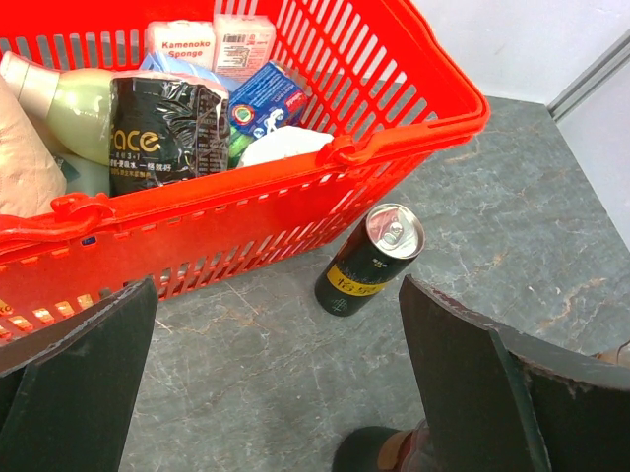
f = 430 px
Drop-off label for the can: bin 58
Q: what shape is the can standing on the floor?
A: Cylindrical
Q: Measured from the camera, is the spot at pixel 234,57 farther than the spot at pixel 96,155? Return a boolean.
A: true
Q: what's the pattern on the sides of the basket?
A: Rows of slotted openings
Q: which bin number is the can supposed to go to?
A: The can goes to bin 58.
Q: Compute the depth of the spot at pixel 202,431 in camera coordinates. [millimetres]
A: 371 mm
Q: Camera-to-red basket near 254,211 range (millimetres)?
A: 297 mm
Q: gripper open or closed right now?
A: The gripper is open.
